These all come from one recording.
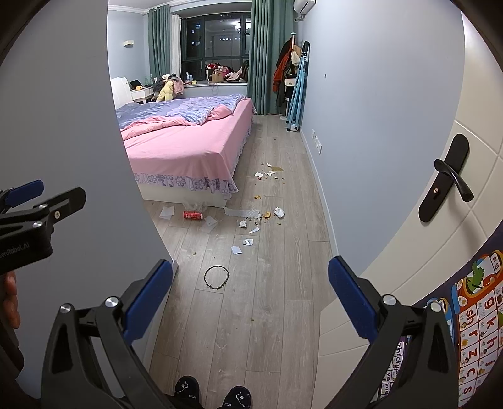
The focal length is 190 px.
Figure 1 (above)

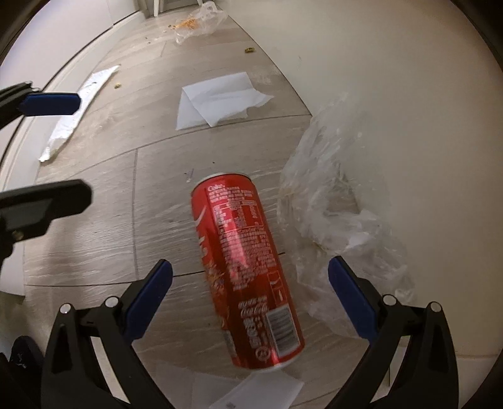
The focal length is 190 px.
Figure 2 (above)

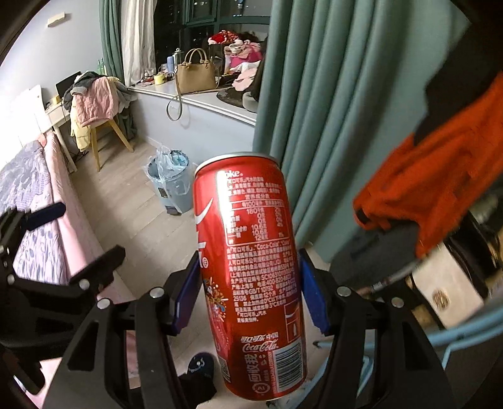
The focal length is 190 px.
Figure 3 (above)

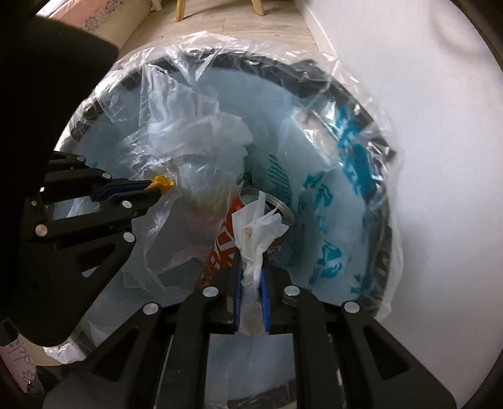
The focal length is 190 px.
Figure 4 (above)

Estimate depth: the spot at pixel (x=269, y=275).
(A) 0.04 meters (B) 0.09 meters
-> (B)
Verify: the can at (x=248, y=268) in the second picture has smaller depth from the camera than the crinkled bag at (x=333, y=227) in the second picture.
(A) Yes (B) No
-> (A)
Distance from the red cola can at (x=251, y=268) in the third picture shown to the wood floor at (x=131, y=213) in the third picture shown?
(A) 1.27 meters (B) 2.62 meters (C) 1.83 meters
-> (A)
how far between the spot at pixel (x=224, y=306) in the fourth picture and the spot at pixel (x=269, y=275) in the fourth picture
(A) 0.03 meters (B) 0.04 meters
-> (A)
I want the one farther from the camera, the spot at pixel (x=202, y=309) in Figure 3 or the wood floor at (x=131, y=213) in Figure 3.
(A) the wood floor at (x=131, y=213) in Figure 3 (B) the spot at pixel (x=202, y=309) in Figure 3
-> (A)
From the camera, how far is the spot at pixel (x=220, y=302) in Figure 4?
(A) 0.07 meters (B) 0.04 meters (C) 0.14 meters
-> (A)
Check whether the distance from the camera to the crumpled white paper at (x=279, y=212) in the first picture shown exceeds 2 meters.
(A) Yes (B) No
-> (B)
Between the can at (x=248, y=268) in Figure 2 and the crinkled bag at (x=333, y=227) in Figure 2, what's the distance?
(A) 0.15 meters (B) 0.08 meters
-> (B)
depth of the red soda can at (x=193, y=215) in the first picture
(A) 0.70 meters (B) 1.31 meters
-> (B)
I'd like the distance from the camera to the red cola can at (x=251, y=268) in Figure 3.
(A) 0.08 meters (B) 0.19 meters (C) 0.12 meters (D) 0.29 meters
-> (A)
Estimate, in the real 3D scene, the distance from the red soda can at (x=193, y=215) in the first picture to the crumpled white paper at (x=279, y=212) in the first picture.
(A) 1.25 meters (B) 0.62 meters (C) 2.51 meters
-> (B)
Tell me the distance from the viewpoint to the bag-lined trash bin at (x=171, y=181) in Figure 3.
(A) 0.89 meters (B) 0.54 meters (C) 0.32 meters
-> (A)
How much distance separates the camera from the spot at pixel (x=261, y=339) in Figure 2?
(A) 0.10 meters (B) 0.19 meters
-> (A)
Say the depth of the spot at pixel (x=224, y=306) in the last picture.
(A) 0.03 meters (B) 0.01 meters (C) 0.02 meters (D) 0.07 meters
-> (D)
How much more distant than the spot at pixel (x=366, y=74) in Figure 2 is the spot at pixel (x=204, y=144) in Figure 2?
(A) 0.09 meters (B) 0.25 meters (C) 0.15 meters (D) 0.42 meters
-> (A)
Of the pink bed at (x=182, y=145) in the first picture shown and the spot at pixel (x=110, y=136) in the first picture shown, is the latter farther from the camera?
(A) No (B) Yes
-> (A)
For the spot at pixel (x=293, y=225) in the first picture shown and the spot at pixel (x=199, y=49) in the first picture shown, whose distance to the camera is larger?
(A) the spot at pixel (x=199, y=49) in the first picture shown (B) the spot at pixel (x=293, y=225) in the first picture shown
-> (A)
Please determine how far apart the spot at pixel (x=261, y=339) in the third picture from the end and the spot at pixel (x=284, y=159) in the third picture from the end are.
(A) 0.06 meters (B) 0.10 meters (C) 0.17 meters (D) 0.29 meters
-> (C)
